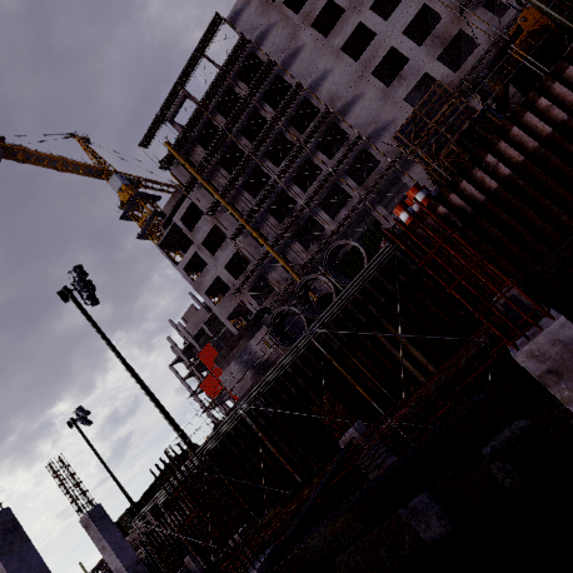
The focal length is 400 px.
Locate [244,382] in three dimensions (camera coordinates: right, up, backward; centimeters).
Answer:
(-212, -491, -2055)

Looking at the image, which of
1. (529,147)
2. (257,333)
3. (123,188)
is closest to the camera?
(529,147)

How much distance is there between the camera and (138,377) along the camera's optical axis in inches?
785

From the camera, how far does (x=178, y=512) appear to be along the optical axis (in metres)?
29.0

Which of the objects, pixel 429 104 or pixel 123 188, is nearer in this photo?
pixel 429 104

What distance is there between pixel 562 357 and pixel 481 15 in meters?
39.2

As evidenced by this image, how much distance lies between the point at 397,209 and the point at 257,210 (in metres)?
28.9

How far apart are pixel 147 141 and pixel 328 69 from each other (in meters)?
22.1

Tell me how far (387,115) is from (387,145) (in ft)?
8.69

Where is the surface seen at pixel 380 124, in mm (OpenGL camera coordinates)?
(8680, 14811, -36627)

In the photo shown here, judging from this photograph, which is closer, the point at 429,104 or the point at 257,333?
the point at 429,104

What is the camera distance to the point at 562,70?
11.3 metres

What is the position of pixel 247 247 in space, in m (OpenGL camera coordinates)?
(-4.17, 4.25, -43.31)

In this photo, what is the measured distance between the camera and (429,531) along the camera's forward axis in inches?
364

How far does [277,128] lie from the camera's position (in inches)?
1604

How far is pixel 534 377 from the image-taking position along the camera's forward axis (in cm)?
384

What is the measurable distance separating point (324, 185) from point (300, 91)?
9.39 m

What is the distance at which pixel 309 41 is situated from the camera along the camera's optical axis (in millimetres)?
38967

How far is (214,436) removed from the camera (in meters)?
15.2

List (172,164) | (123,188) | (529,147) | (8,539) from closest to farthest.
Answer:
(8,539) → (529,147) → (172,164) → (123,188)

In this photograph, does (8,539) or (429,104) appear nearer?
(8,539)

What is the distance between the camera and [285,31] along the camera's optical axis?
3994 centimetres

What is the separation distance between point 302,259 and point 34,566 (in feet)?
107
